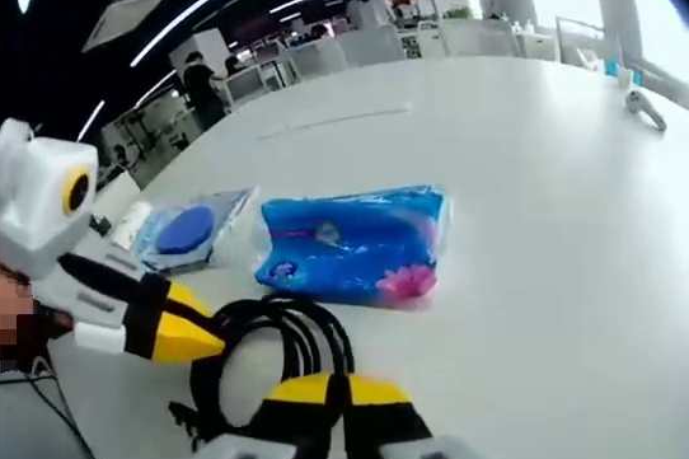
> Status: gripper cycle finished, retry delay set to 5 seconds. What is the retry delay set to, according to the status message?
5 seconds
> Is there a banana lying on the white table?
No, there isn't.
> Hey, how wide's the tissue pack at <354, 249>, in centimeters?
7.7
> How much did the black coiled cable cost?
The photo can't show its price.
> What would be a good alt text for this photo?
Robot grippers with yellow tips reach toward a coiled black cable on a white table in an office, with plastic packs nearby.
